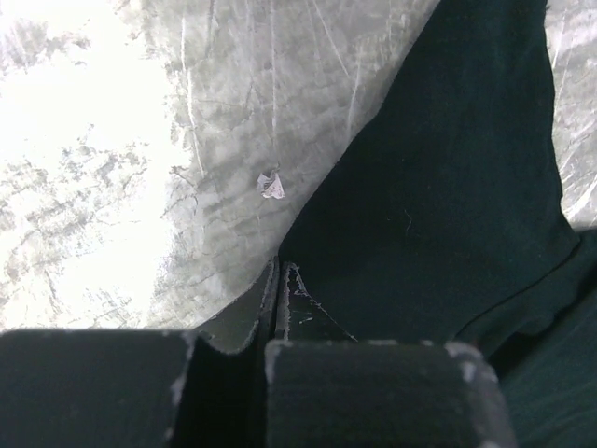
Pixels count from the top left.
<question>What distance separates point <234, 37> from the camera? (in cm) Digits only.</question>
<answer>11.6</answer>
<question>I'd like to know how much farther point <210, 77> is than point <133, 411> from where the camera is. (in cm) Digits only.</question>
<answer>9.0</answer>
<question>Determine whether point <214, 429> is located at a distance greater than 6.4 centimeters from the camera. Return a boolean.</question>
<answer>False</answer>
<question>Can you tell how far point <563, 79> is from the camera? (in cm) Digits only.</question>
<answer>14.7</answer>
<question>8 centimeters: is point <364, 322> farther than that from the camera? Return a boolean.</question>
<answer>True</answer>
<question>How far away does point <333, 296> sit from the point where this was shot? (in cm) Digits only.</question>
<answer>15.9</answer>
